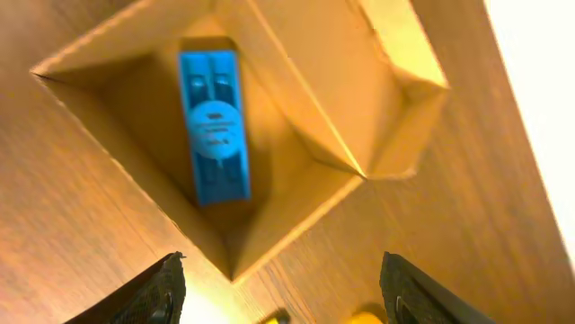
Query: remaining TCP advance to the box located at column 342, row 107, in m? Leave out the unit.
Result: 0.160
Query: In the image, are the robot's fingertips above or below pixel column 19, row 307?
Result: Above.
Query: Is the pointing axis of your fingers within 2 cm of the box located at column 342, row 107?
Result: No.
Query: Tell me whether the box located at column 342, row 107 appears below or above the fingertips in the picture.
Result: Above.
